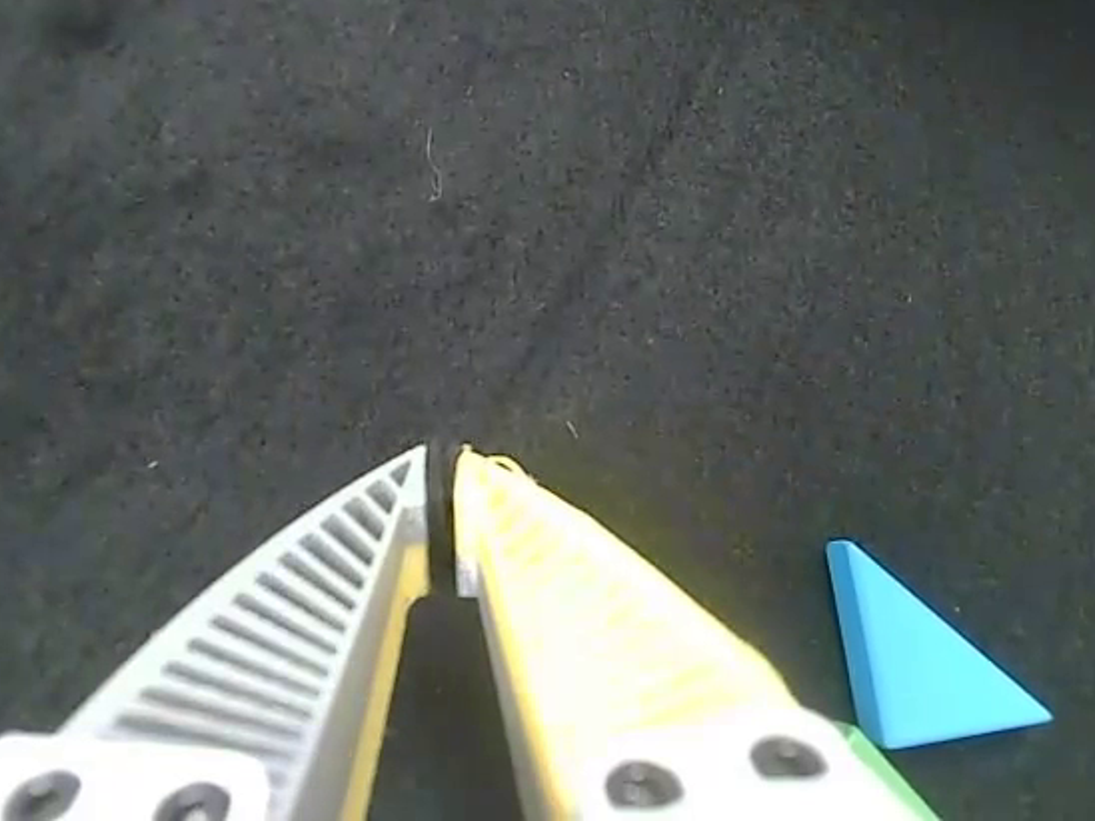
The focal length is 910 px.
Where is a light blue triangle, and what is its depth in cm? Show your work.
Pixel: (914, 664)
Endpoints: (859, 725), (948, 622)
Size in the image = sqrt((948 - 859)**2 + (725 - 622)**2) = 136 px
Physical size ~ 2.3 cm
Distance = focal length * physical size / size in the image = 910 * 2.3 / 136 = 15.4 cm
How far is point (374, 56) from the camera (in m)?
0.171
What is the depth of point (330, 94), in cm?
16.7
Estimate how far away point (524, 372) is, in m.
0.161
